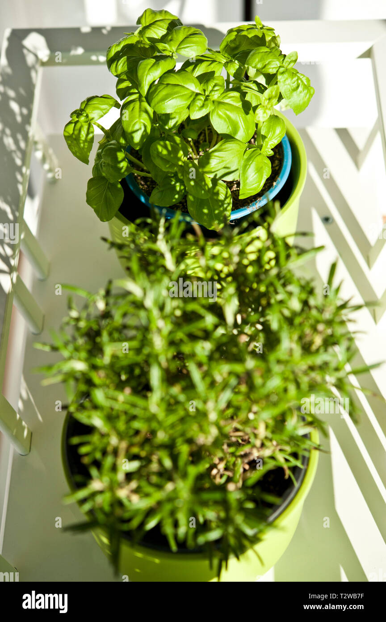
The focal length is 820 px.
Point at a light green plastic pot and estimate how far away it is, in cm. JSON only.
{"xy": [198, 563], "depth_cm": 46.0}
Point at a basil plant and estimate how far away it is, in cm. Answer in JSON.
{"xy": [188, 115], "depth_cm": 53.3}
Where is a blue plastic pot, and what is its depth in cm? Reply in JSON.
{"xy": [232, 213], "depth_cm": 55.6}
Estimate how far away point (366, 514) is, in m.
0.57
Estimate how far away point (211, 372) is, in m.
0.42
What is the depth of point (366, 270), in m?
0.66
